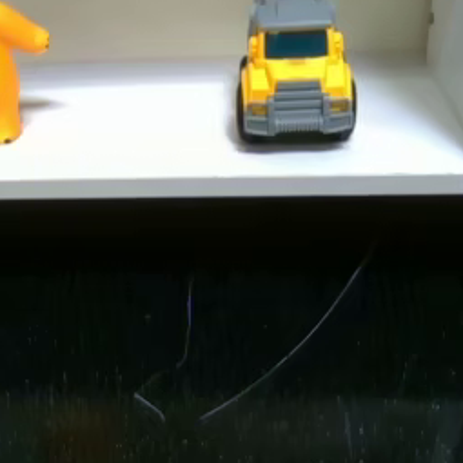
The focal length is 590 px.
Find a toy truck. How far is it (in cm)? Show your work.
Pixel: (298, 89)
Edges: (242, 62), (347, 62)
Apparent size = 347 − 242 = 105 px
Physical size ≈ 5.4 cm
Depth = focal length × physical size / apparent size = 590 × 5.4 / 105 = 30.3 cm
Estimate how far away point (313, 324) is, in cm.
33.8
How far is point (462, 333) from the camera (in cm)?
32.7
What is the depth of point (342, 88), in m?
0.291
